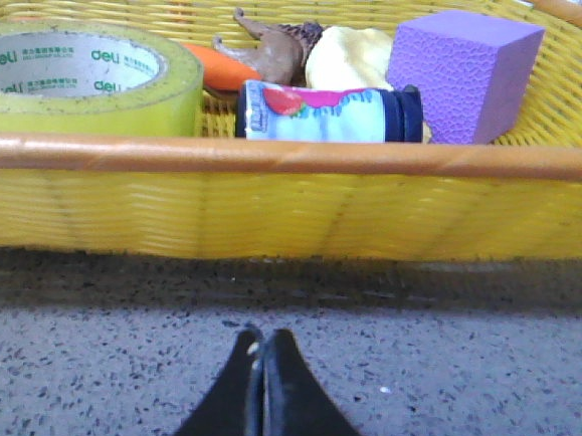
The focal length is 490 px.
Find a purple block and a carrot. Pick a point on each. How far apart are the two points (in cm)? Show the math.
Purple block: at (468, 60), depth ≈ 25.3 cm
Carrot: at (225, 74), depth ≈ 28.3 cm
Offset in the image plane ≈ 12.6 cm
Depth offset = 28.3 - 25.3 = 3.0 cm
Distance = √(offset in the image plane² + depth offset²) = √(12.6² + 3.0²) = 13.0 cm
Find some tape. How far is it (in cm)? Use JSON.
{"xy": [31, 75], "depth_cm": 23.6}
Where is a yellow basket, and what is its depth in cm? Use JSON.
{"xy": [214, 195], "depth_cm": 15.1}
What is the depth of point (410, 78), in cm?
27.7
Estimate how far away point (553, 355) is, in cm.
18.2
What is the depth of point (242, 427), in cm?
7.6
